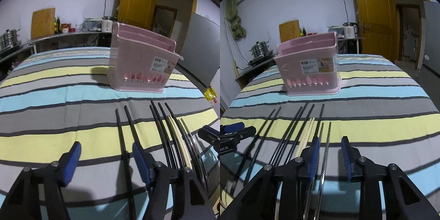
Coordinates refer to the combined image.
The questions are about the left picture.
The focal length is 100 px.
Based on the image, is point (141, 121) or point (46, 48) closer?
point (141, 121)

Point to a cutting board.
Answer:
(43, 22)

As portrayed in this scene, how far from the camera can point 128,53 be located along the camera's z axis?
0.164 metres

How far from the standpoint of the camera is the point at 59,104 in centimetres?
16.8

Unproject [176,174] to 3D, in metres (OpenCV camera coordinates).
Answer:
(0.056, 0.052, 0.060)

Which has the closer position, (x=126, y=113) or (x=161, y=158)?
(x=161, y=158)

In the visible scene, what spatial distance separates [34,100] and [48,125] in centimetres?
7.6

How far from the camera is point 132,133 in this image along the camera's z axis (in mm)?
152

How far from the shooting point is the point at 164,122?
178 mm

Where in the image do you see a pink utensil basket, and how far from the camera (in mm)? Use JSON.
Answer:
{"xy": [140, 67], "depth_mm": 189}

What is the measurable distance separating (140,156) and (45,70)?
0.998 ft

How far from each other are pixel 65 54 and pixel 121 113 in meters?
0.353

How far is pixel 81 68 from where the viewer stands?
262 millimetres

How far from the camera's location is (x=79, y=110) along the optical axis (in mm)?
166

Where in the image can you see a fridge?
(204, 51)

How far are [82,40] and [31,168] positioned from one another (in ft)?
5.436

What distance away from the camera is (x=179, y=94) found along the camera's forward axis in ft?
0.849

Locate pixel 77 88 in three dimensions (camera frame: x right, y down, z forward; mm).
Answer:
(-66, -45, 202)

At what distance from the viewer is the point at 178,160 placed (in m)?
0.128

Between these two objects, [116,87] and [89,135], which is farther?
[116,87]
